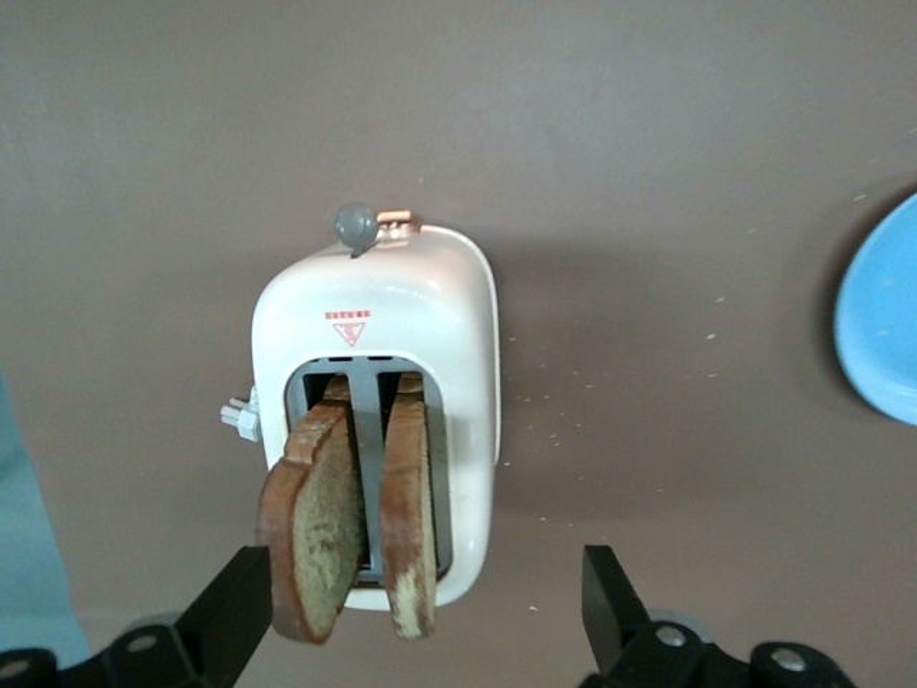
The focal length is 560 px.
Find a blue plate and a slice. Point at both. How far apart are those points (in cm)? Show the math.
Blue plate: at (877, 300), depth: about 41.4 cm
Slice: at (406, 502), depth: about 24.6 cm
Gap across the image: about 35.3 cm
Depth gap = 41.4 - 24.6 = 16.8 cm
Distance = sqrt(gap across the image^2 + depth gap^2) = sqrt(35.3^2 + 16.8^2) = 39.1 cm
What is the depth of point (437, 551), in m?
0.332
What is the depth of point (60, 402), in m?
0.503
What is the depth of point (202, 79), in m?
0.412
